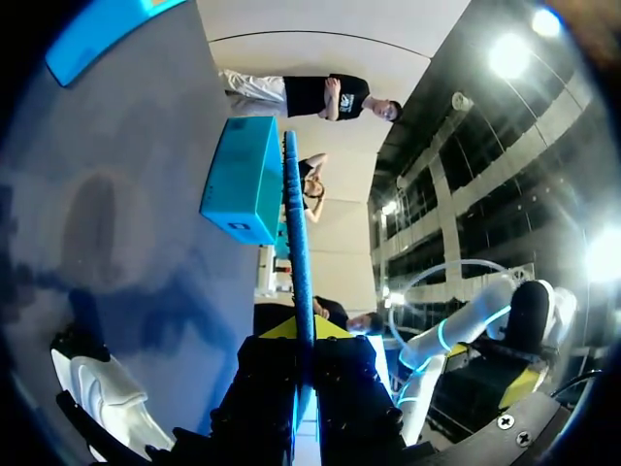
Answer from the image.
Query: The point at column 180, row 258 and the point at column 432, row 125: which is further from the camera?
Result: the point at column 432, row 125
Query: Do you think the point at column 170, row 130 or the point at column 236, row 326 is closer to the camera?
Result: the point at column 170, row 130
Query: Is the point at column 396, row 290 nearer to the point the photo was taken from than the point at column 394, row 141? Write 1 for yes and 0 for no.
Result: 0
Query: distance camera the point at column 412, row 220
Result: 4.91 meters
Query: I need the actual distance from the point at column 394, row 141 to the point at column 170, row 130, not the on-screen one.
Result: 5.49 meters
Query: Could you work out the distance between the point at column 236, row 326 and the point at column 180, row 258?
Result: 0.48 meters
